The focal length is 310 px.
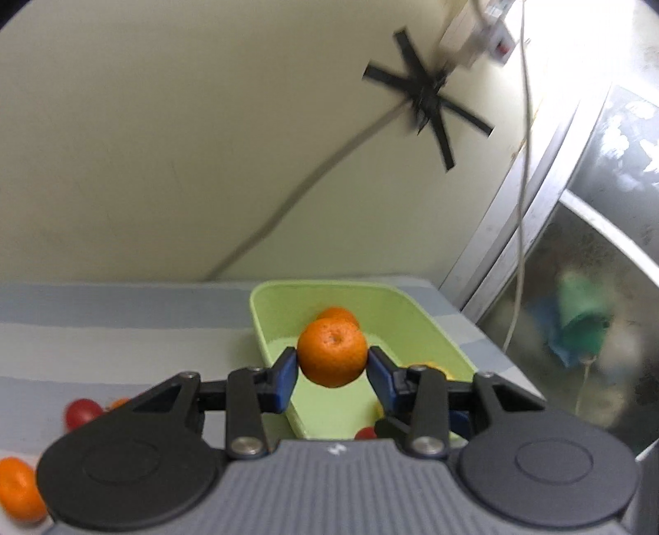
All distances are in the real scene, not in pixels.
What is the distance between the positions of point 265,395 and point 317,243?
28.6cm

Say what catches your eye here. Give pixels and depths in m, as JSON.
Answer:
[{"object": "light green plastic basket", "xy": [428, 324], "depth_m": 0.297}, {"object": "round orange mandarin", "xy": [331, 352], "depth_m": 0.129}]

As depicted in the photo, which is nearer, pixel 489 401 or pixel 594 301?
pixel 489 401

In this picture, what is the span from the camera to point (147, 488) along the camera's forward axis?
0.133ft

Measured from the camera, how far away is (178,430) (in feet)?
0.197

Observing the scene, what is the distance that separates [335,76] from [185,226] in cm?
20.4

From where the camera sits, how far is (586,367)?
15.95 inches

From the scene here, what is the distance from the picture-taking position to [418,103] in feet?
0.963

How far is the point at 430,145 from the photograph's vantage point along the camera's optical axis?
0.351 meters

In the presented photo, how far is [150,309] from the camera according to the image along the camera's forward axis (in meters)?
0.251

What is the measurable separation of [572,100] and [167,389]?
2.145 feet

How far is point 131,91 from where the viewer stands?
0.550 ft

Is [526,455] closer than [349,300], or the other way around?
[526,455]

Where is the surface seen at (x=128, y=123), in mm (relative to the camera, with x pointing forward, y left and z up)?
(183, 172, 129)

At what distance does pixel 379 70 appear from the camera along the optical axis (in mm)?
256

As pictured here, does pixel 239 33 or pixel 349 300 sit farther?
pixel 349 300

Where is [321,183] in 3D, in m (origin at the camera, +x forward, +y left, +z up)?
(0.316, 0.018, 0.104)

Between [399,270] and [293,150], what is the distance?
0.272m
